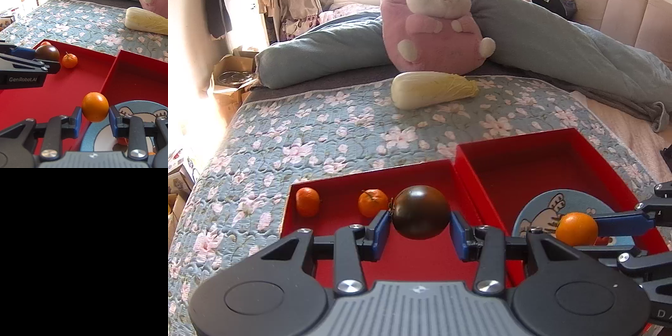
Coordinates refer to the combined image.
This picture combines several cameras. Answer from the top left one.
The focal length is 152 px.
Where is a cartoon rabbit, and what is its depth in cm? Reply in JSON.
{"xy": [162, 113], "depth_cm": 26.6}
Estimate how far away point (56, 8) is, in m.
0.672
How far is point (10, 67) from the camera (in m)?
0.122
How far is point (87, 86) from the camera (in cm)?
34.8
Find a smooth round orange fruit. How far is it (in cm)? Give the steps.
Pixel: (95, 107)
Opposite edges: (92, 92), (98, 121)
Size in the image = √((98 - 92)² + (121 - 92)²) = 30 px
Real size ≈ 2.9 cm
Distance = focal length × real size / size in the image = 152 × 2.9 / 30 = 14.7 cm
